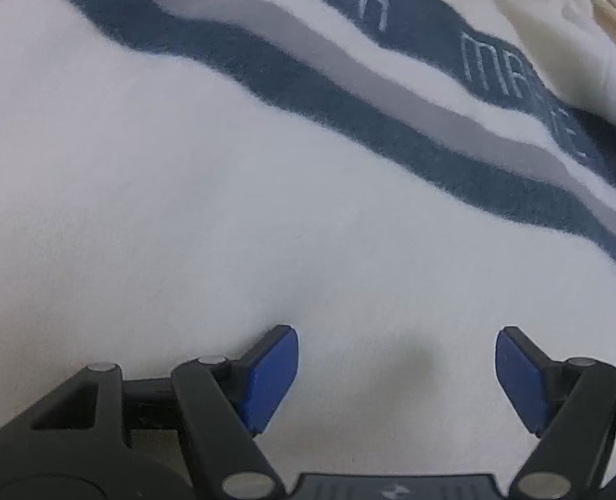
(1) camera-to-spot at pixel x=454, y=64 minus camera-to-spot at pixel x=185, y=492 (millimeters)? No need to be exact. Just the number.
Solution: 233
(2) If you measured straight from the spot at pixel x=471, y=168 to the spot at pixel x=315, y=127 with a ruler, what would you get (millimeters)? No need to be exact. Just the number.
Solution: 92
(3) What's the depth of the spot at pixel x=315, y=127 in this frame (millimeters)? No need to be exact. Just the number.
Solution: 209
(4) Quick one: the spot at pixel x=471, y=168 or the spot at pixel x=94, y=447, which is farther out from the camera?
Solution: spot at pixel x=471, y=168
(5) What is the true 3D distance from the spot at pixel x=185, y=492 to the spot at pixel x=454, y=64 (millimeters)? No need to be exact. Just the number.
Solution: 296
